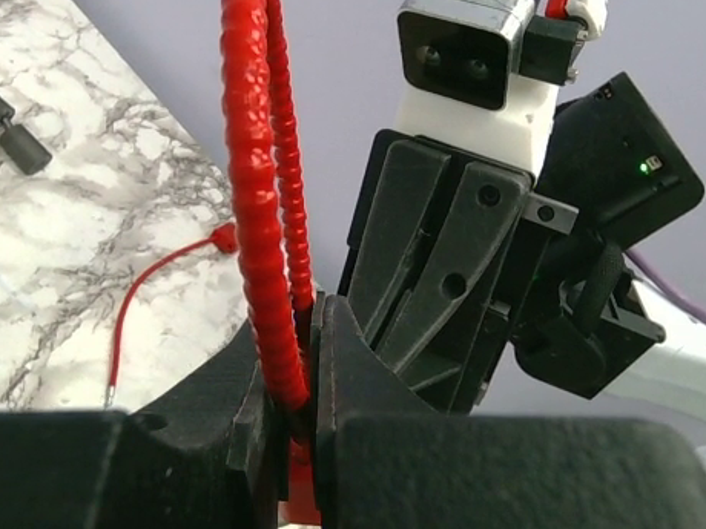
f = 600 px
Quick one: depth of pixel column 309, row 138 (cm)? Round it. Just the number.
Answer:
75
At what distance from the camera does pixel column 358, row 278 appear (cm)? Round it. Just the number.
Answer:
21
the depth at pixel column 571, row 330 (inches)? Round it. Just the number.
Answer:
12
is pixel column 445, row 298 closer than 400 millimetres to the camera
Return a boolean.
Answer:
true
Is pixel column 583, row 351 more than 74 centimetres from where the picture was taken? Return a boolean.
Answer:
false
